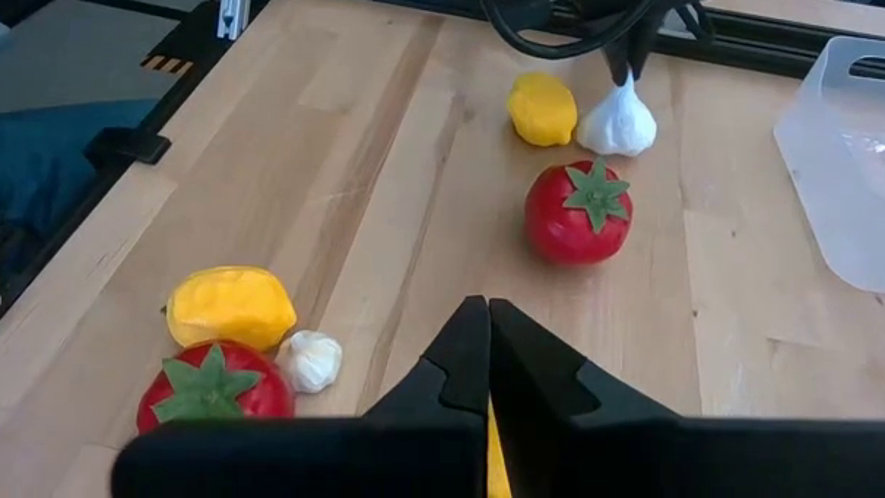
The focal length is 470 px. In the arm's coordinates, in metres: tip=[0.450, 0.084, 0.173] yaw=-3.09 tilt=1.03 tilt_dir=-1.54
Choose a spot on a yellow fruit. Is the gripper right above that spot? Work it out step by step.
Yellow fruit: pixel (230, 303)
Where the gripper would land: (452, 481)
Offset right in the image: about -0.120 m
Offset up in the image: about 0.074 m
Image right, in the arm's axes = (cos(yaw), sin(yaw)) = (cos(-3.09), sin(-3.09)) = (-0.999, -0.052)
Image up, in the arm's axes = (-sin(yaw), cos(yaw)) = (0.052, -0.999)
Move = offset right * image right + offset up * image up = -0.120 * (-0.999, -0.052) + 0.074 * (0.052, -0.999) = (0.124, -0.068) m
Goal = tip + move = (0.450, 0.084) + (0.124, -0.068) = (0.574, 0.016) m
Distance to move = sqrt(0.124^2 + (-0.068)^2) = 0.141 m
Lined up (within 0.02 m)? 0.141 >= 0.02, so no
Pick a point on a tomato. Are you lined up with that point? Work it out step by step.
Tomato: pixel (580, 208)
Where the gripper would land: (452, 481)
Offset right in the image: about 0.074 m
Offset up in the image: about 0.136 m
Image right, in the arm's axes = (cos(yaw), sin(yaw)) = (cos(-3.09), sin(-3.09)) = (-0.999, -0.052)
Image up, in the arm's axes = (-sin(yaw), cos(yaw)) = (0.052, -0.999)
Move = offset right * image right + offset up * image up = 0.074 * (-0.999, -0.052) + 0.136 * (0.052, -0.999) = (-0.067, -0.140) m
Goal = tip + move = (0.450, 0.084) + (-0.067, -0.140) = (0.383, -0.056) m
Distance to move = sqrt((-0.067)^2 + (-0.140)^2) = 0.155 m
Lined up (within 0.02 m)? 0.155 >= 0.02, so no
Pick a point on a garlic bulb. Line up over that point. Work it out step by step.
Garlic bulb: pixel (615, 132)
Where the gripper would land: (452, 481)
Offset right in the image: about 0.126 m
Offset up in the image: about 0.239 m
Image right, in the arm's axes = (cos(yaw), sin(yaw)) = (cos(-3.09), sin(-3.09)) = (-0.999, -0.052)
Image up, in the arm's axes = (-sin(yaw), cos(yaw)) = (0.052, -0.999)
Move = offset right * image right + offset up * image up = 0.126 * (-0.999, -0.052) + 0.239 * (0.052, -0.999) = (-0.113, -0.245) m
Goal = tip + move = (0.450, 0.084) + (-0.113, -0.245) = (0.337, -0.161) m
Distance to move = sqrt((-0.113)^2 + (-0.245)^2) = 0.270 m
Lined up before moving (within 0.02 m)? 0.270 >= 0.02, so no
